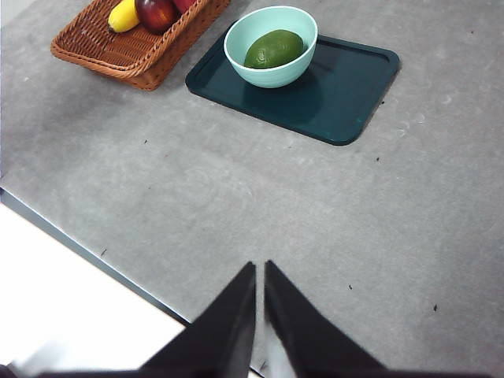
Input: How far into the scene is the teal bowl, counting from the camera? Reply in plain English.
Output: Seen from the camera, the teal bowl lies at a depth of 42.3cm.
Input: How far from the camera would you say the yellow fruit is? Reply in plain English.
Output: The yellow fruit appears at a camera distance of 55.9cm.
Input: how long is the thing, the dull dark-green avocado
Reply in plain English.
Output: The maximum extent of the dull dark-green avocado is roughly 7.6cm.
